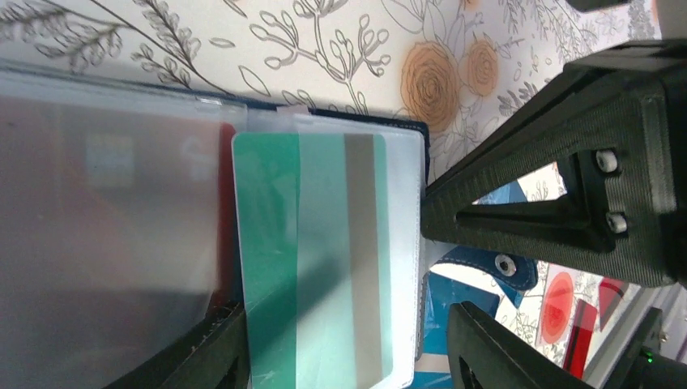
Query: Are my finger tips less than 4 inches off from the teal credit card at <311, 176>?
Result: yep
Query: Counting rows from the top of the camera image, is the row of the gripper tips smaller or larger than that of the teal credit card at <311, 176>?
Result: larger
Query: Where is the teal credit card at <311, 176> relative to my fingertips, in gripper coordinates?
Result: left by 0.5 inches, up by 1.3 inches, forward by 0.8 inches
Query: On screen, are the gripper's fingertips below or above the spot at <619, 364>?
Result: above
